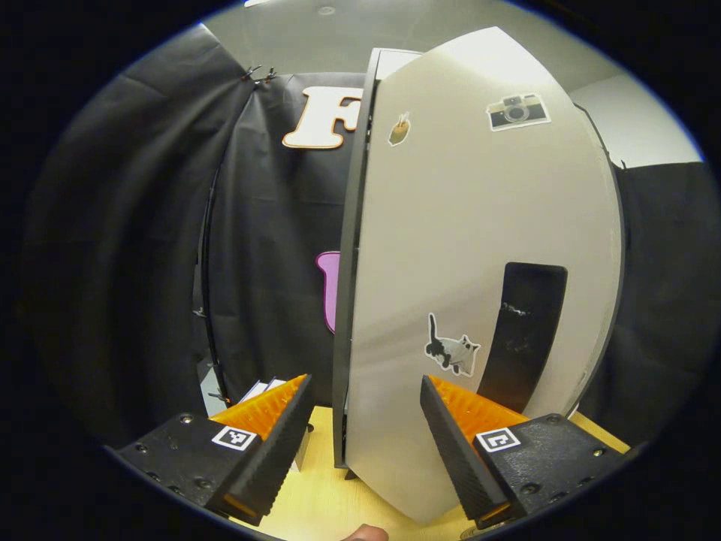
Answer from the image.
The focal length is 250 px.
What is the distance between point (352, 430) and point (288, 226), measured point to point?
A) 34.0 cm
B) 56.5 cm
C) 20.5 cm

B)

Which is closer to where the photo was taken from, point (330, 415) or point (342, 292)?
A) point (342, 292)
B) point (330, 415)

A)

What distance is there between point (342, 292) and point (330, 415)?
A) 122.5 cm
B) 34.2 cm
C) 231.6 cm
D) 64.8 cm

D)

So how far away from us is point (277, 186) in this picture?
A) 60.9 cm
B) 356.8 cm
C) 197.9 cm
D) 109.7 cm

A)

